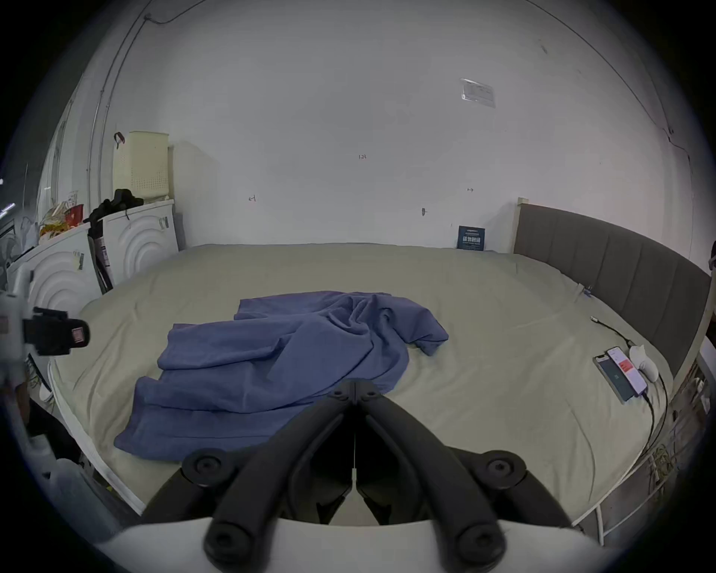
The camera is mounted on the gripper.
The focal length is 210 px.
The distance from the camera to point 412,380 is 28.5 cm.
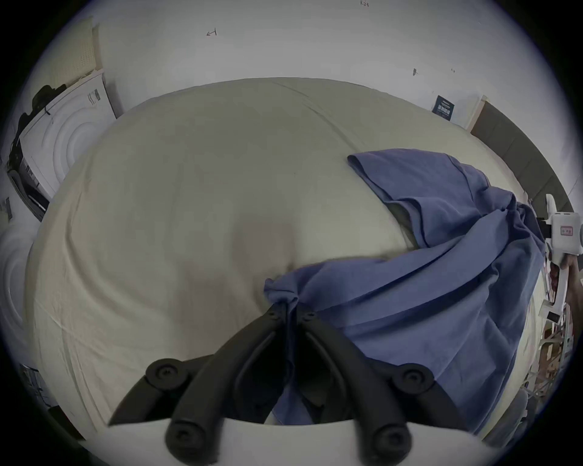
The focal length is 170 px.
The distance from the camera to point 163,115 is 28.1 cm.
